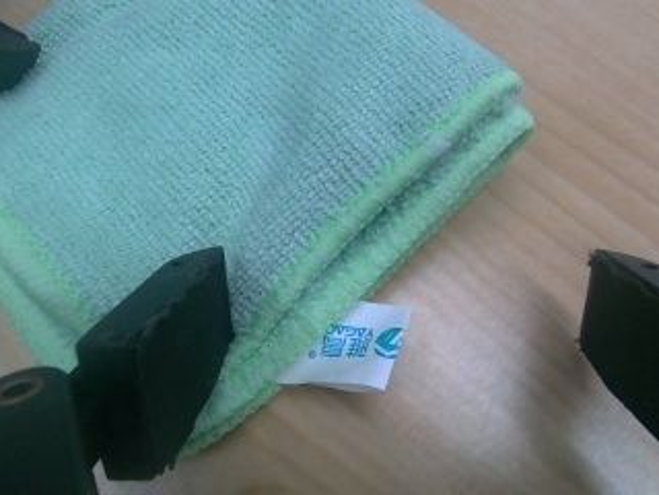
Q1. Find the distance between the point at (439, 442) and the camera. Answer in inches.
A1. It's 3.7 inches away.

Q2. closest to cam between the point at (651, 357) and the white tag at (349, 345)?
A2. The point at (651, 357), by the look of it.

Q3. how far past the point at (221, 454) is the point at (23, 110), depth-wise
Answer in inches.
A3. About 1.3 inches.

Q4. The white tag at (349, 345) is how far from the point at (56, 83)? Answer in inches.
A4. Approximately 4.2 inches.

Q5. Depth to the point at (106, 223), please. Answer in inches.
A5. About 4.0 inches from the camera.

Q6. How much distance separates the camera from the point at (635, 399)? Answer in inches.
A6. Roughly 2.8 inches from the viewpoint.

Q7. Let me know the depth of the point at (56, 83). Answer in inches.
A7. 5.0 inches.

